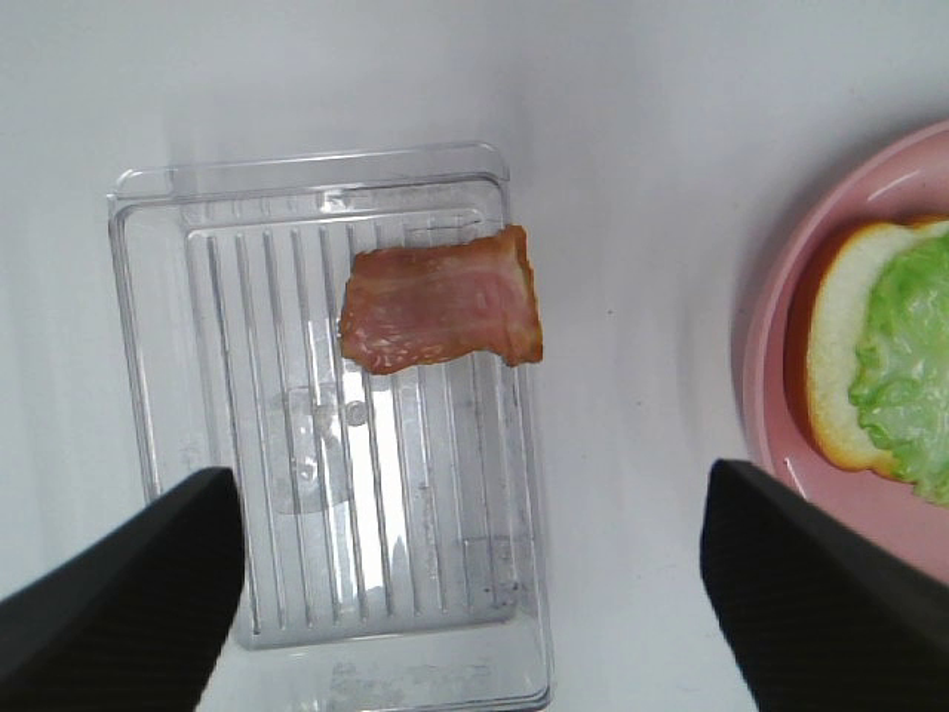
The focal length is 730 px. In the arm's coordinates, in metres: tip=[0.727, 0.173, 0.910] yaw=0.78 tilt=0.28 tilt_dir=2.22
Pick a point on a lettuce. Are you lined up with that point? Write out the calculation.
Lettuce: at (897, 392)
Where the gripper would land: (446, 364)
Offset right in the image ≈ 0.168 m
Offset up in the image ≈ -0.004 m
Image right, in the arm's axes = (cos(yaw), sin(yaw)) = (cos(0.78), sin(0.78)) = (0.711, 0.703)
Image up, in the arm's axes = (-sin(yaw), cos(yaw)) = (-0.703, 0.711)
Move = offset right × image right + offset up × image up = 0.168 × (0.711, 0.703) + (-0.004) × (-0.703, 0.711) = (0.122, 0.115) m
Goal = tip + move = (0.727, 0.173) + (0.122, 0.115) = (0.849, 0.288) m
Distance to move = √(0.122² + 0.115²) = 0.168 m
Lined up (within 0.02 m)? 0.168 ≥ 0.02, so no
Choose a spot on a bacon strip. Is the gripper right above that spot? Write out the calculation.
Bacon strip: at (423, 304)
Where the gripper would land: (446, 364)
Offset right in the image ≈ -0.009 m
Offset up in the image ≈ 0.023 m
Image right, in the arm's axes = (cos(yaw), sin(yaw)) = (cos(0.78), sin(0.78)) = (0.711, 0.703)
Image up, in the arm's axes = (-sin(yaw), cos(yaw)) = (-0.703, 0.711)
Move = offset right × image right + offset up × image up = -0.009 × (0.711, 0.703) + 0.023 × (-0.703, 0.711) = (-0.023, 0.010) m
Goal = tip + move = (0.727, 0.173) + (-0.023, 0.010) = (0.704, 0.183) m
Distance to move = √((-0.023)² + 0.010²) = 0.025 m
Lined up (within 0.02 m)? 0.025 ≥ 0.02, so no
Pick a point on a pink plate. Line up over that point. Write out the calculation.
Pink plate: at (900, 184)
Where the gripper would land: (446, 364)
Offset right in the image ≈ 0.177 m
Offset up in the image ≈ 0.074 m
Image right, in the arm's axes = (cos(yaw), sin(yaw)) = (cos(0.78), sin(0.78)) = (0.711, 0.703)
Image up, in the arm's axes = (-sin(yaw), cos(yaw)) = (-0.703, 0.711)
Move = offset right × image right + offset up × image up = 0.177 × (0.711, 0.703) + 0.074 × (-0.703, 0.711) = (0.074, 0.177) m
Goal = tip + move = (0.727, 0.173) + (0.074, 0.177) = (0.801, 0.350) m
Distance to move = √(0.074² + 0.177²) = 0.192 m
Already lined up (within 0.02 m)? 0.192 ≥ 0.02, so no
